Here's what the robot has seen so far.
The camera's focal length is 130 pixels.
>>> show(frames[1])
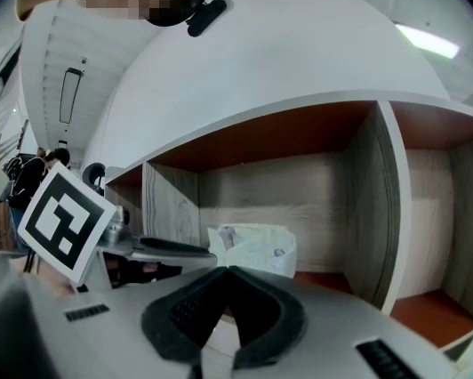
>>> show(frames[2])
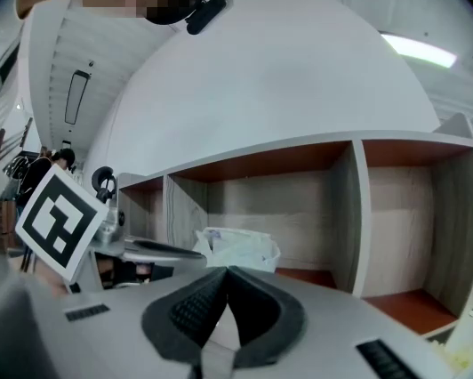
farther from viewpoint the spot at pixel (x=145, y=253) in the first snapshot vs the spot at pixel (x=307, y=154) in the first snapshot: The spot at pixel (x=307, y=154) in the first snapshot
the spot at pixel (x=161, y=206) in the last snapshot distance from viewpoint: 45 cm
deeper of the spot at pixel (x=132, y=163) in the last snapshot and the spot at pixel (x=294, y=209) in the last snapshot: The spot at pixel (x=132, y=163) in the last snapshot
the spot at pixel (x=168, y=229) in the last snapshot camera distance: 23 cm
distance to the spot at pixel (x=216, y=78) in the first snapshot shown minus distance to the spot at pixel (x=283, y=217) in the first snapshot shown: 9 cm
